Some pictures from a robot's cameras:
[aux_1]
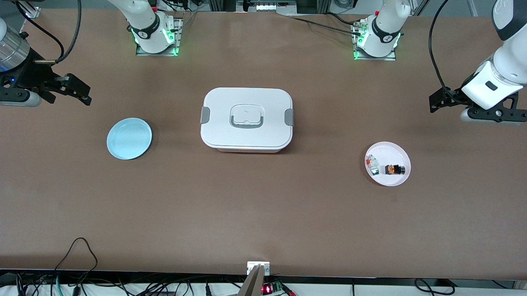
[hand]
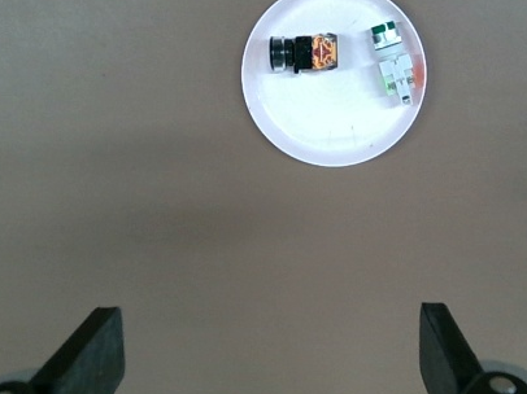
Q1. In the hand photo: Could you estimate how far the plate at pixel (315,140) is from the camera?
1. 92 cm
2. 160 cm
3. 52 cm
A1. 3. 52 cm

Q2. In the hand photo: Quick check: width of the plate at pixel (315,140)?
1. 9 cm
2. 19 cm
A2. 2. 19 cm

